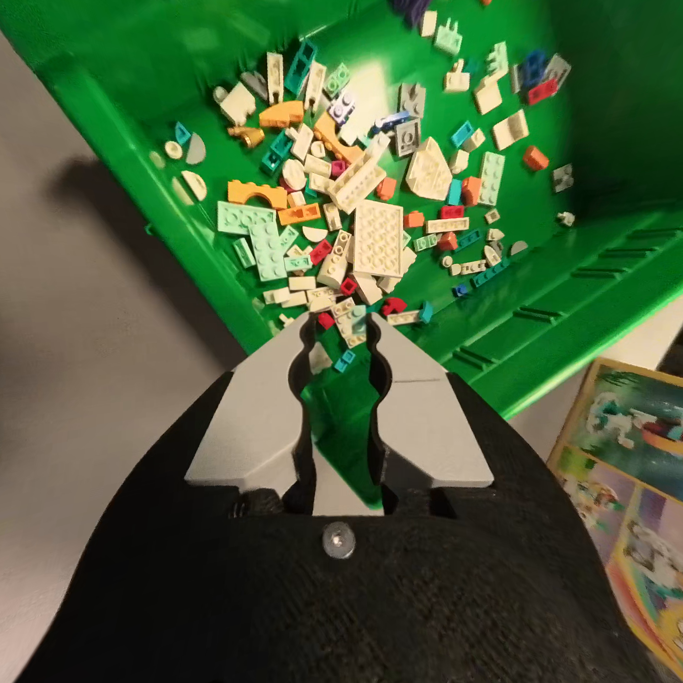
straight-line distance the small mint brick at pixel [358, 321] to the spot at [454, 66]: 16.8 cm.
the printed toy box at pixel [635, 462] vs the small mint brick at pixel [358, 321] nearer camera: The small mint brick.
depth to the spot at [448, 360]: 17.1 cm.
depth order the spot at [169, 233] vs the spot at [269, 484] - farther: The spot at [169, 233].
the spot at [171, 465] camera distance: 6.7 cm.
true distance the printed toy box at pixel [635, 462] to the spot at [269, 484]: 31.2 cm.
closer to camera (the spot at [454, 66] vs the spot at [580, 341]): The spot at [580, 341].
est. distance the spot at [169, 233] to the spot at [171, 465]: 9.9 cm.
